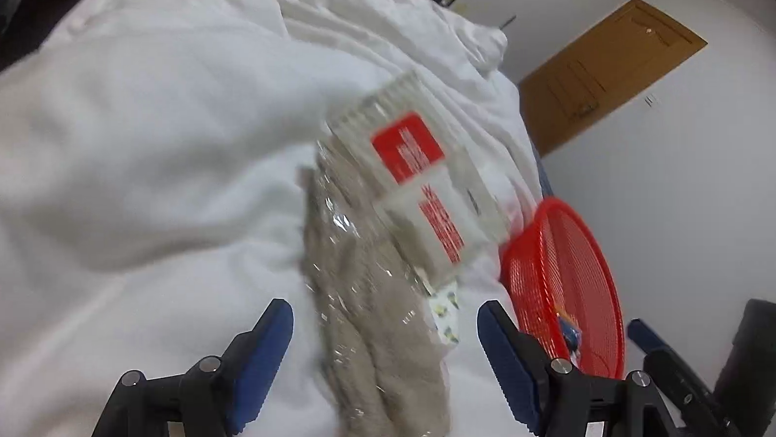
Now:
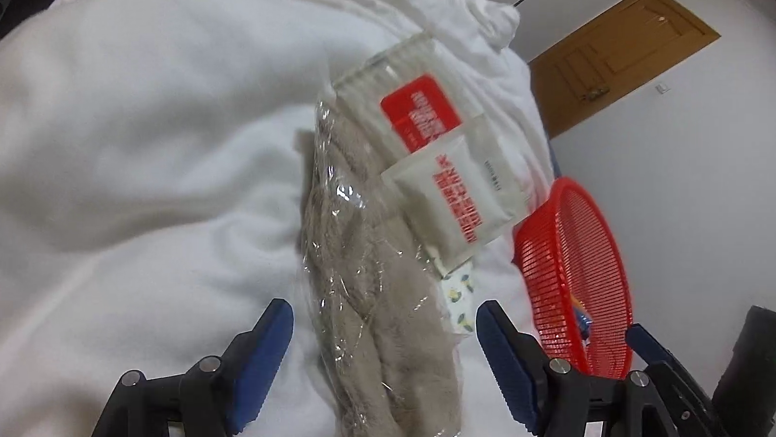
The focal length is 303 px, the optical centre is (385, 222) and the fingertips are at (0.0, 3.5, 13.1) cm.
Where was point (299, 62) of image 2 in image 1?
[299, 105]
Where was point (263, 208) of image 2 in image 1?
[271, 236]
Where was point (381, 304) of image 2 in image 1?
[375, 318]
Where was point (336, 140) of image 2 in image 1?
[332, 176]
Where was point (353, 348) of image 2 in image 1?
[350, 353]
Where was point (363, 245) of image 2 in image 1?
[357, 267]
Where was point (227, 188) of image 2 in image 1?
[239, 219]
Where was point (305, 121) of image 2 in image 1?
[306, 158]
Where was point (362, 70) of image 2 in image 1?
[355, 110]
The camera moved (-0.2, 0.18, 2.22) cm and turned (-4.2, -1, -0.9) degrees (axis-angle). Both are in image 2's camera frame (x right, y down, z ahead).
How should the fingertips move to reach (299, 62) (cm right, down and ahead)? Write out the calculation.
Same point in image 1: (299, 105)
Lens distortion: too large to triangulate
Depth by eye: about 14.2 cm
Right of the camera: about -4.6 cm
Down from the camera: about -8.6 cm
From the fingertips = (right, down, depth) - fingertips = (-4.6, -8.6, 14.2) - (0.0, 3.5, 13.1) = (-4.6, -12.1, 1.1) cm
Between the fingers? no
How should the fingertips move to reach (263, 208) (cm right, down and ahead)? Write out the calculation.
Same point in image 1: (271, 236)
Lens distortion: small
Corrected for the turn = (271, 236) rotated by (4.2, 1, 0.9) degrees = (277, 212)
Parallax in x = 277 - 263 = 14 px
Pixels from centre = 277 - 385 = -108 px
Depth = (focal length * move right - pixels from centre * move ahead) / parallax = (303 * (-0.2) - (-108) * 2.22) / 14 = (-60.6 - (-239.76)) / 14 = 179.16 / 14 = 12.8 cm
Right of the camera: about -5.5 cm
Down from the camera: about -0.6 cm
From the fingertips = (right, down, depth) - fingertips = (-5.5, -0.6, 12.8) - (0.0, 3.5, 13.1) = (-5.5, -4.1, -0.3) cm
Between the fingers? no
